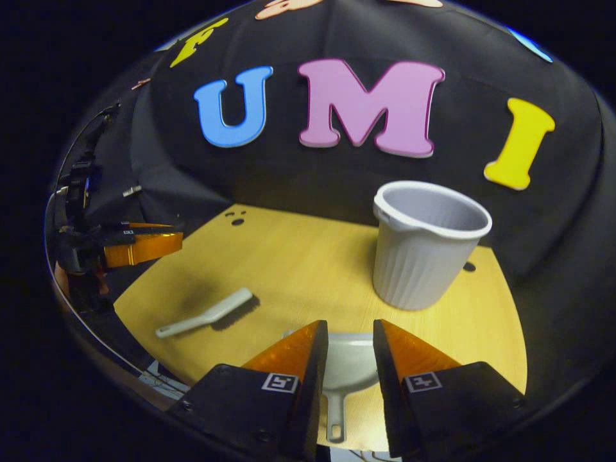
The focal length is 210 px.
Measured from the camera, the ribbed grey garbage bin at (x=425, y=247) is 26.9 centimetres away.
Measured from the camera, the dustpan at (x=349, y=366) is 28.7 centimetres away.
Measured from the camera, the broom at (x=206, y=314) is 35.1 centimetres away.
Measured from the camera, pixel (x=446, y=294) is 39.0 centimetres away.
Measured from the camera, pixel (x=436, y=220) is 44.0 centimetres away.
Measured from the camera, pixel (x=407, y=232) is 28.2 centimetres away.
